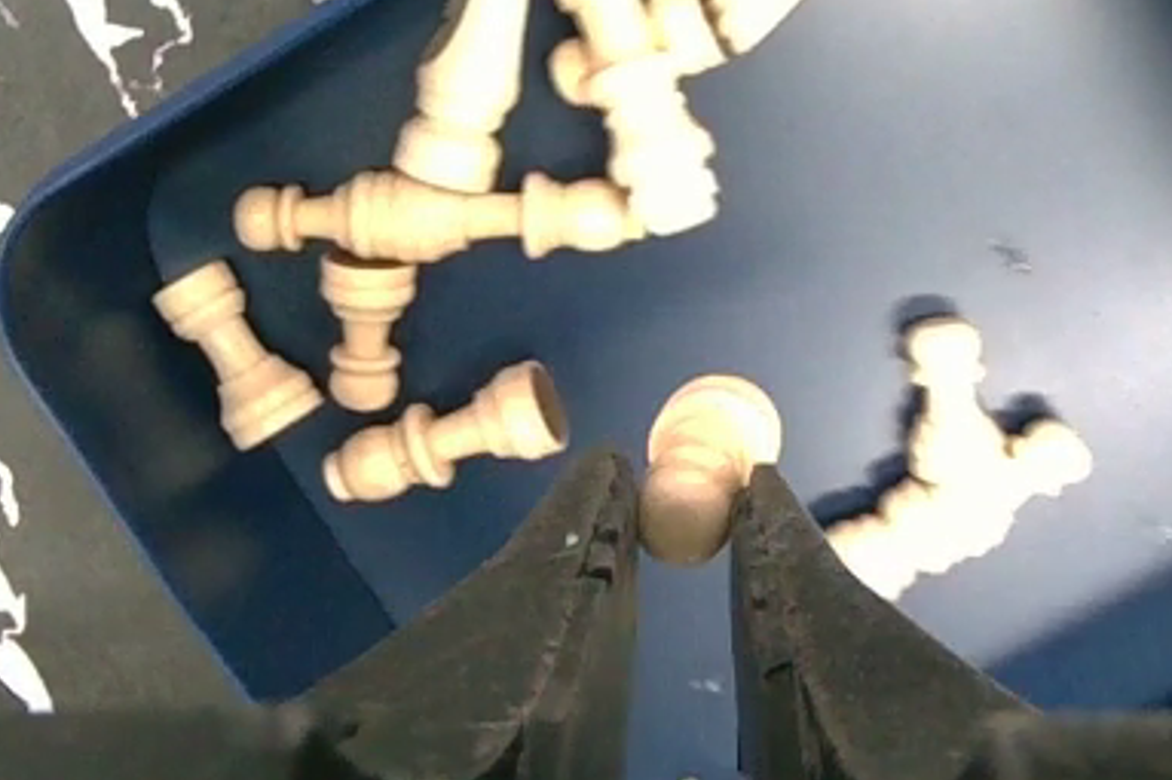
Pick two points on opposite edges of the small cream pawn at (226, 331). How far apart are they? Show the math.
Real span ≈ 3.0 cm
Edge pixels: (193, 272), (282, 430)
Span in pixels = sqrt((282 - 193)^2 + (430 - 272)^2) = 181 px
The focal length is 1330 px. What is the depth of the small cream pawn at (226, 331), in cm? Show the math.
Distance = focal length * real span / span in pixels = 1330 * 3.0 / 181 = 22.0 cm
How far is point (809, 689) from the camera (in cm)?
8.1
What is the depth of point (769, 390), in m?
0.241
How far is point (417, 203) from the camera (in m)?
0.216
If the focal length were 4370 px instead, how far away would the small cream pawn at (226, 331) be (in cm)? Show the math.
Distance = focal length * real span / span in pixels = 4370 * 3.0 / 181 = 72.4 cm
